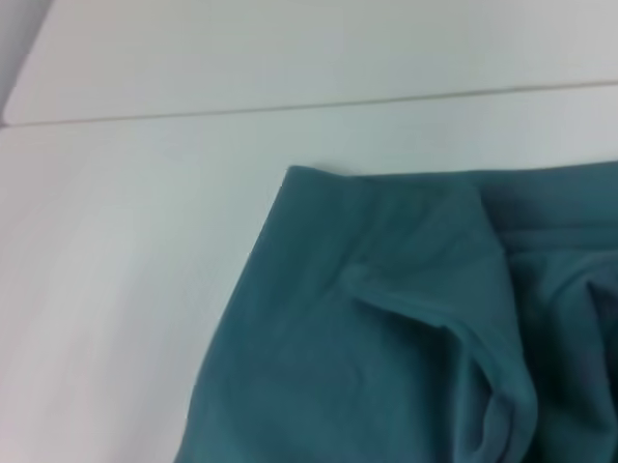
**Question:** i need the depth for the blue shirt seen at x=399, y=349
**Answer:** 33.7 centimetres

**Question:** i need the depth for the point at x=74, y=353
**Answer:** 49.3 centimetres

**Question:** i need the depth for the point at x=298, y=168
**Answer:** 44.4 centimetres

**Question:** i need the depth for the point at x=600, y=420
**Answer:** 27.1 centimetres

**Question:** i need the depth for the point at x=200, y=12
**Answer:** 59.3 centimetres

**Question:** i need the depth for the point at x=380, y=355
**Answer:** 34.3 centimetres

